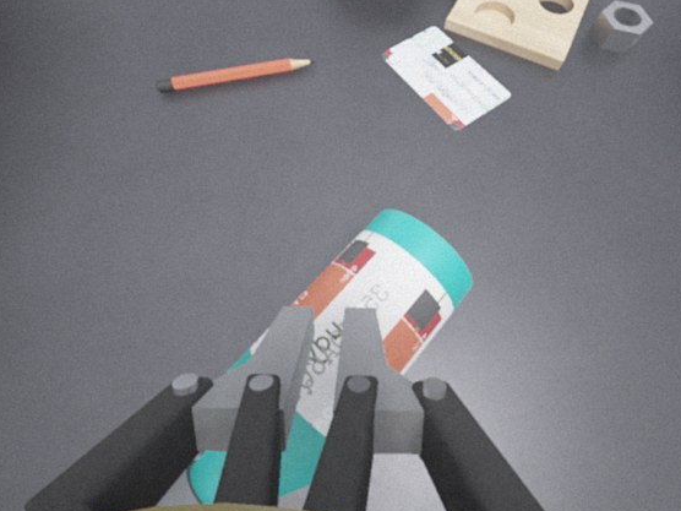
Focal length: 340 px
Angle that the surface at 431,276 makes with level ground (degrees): 23
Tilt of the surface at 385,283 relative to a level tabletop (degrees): 1
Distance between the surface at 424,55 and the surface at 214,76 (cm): 15.3
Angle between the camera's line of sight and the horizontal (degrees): 73
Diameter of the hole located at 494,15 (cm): 3.2
